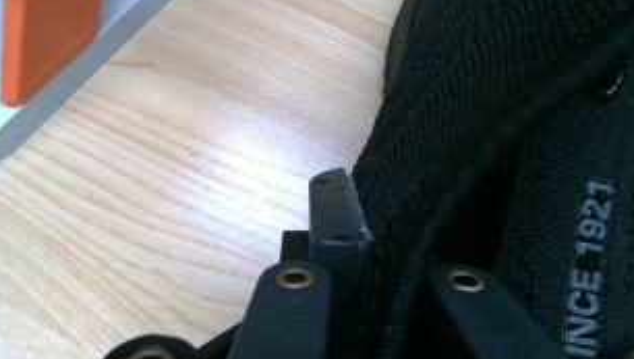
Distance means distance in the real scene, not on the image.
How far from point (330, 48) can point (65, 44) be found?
98 mm

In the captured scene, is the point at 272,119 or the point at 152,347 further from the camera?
the point at 272,119

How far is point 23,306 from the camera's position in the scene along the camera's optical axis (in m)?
0.135

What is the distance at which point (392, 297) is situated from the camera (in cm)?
7.8

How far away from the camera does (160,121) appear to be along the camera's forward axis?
16.5 centimetres

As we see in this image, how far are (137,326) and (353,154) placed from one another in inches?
3.69

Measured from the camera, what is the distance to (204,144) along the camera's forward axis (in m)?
0.164

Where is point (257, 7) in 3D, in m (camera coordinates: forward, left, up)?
(0.192, 0.025, 0.073)

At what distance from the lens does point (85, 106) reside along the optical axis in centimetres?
16.4

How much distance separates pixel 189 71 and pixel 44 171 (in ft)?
0.206

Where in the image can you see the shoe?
(541, 100)

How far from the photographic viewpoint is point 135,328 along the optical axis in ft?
0.446

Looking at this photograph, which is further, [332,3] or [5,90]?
[332,3]

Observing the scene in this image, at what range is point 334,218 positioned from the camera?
0.091 m

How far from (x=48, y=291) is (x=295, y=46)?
126 mm

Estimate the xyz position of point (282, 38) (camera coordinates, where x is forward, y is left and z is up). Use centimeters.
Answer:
(18.7, 1.4, 5.8)

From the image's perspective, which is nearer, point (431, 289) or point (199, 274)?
point (431, 289)

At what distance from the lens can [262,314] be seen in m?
0.066
